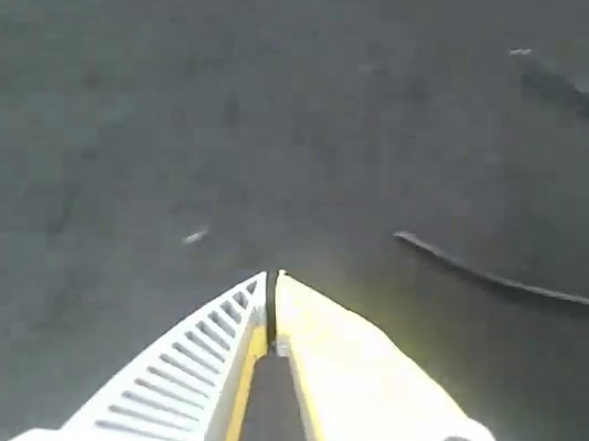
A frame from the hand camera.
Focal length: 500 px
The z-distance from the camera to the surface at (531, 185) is 8.4 inches.
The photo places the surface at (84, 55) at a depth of 8.8 inches.
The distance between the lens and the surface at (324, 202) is 8.2 inches.
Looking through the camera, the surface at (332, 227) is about 8.1 inches away.
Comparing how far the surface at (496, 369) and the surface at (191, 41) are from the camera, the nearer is the surface at (496, 369).
